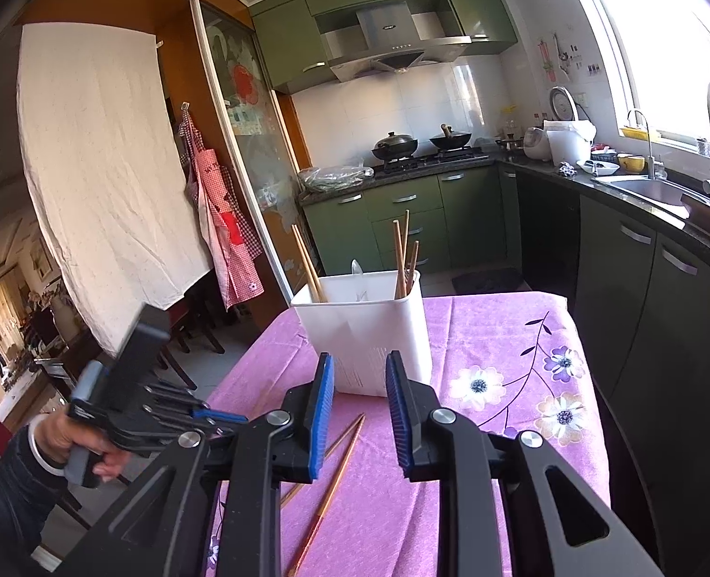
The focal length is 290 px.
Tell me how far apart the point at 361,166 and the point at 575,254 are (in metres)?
1.462

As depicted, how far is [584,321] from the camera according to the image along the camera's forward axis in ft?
2.985

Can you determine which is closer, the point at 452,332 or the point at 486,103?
the point at 452,332

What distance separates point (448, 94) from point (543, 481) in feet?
8.049

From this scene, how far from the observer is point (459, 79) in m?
1.744

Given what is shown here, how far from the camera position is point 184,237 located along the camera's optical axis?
118.5 cm

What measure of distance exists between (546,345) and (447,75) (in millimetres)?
2280

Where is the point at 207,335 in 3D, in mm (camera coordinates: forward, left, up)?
(1986, 1115, -354)

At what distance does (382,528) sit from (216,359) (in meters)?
2.027

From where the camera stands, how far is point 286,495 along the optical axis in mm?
268

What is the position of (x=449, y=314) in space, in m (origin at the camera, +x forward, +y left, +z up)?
(0.491, -0.165, -0.045)

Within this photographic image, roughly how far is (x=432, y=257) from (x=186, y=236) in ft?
4.947

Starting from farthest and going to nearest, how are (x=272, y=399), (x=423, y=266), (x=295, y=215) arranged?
(x=423, y=266)
(x=295, y=215)
(x=272, y=399)

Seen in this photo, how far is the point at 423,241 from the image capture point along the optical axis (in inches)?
73.50

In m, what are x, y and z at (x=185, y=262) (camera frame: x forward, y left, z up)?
(1.173, 0.776, 0.124)

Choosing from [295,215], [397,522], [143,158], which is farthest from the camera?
[295,215]

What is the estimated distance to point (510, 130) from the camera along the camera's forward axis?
173.4 cm

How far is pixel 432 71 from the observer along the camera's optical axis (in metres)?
1.742

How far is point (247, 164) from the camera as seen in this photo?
1281mm

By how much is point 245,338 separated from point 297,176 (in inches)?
49.03

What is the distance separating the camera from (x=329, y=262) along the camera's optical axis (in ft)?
6.648

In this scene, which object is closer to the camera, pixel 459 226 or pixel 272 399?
pixel 272 399
